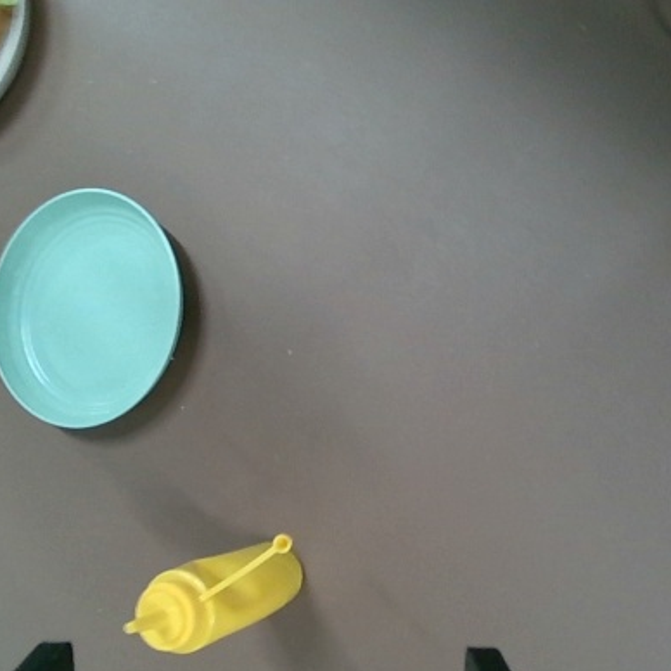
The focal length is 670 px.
How broad is the yellow squeeze bottle seen at (220, 597)? Tell me briefly.

roughly 5.0 cm

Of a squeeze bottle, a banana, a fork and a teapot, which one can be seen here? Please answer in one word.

Bottle

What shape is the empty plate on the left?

Round, like a disc

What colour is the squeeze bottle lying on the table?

The squeeze bottle is yellow.

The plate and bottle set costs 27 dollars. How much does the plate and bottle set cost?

27 dollars

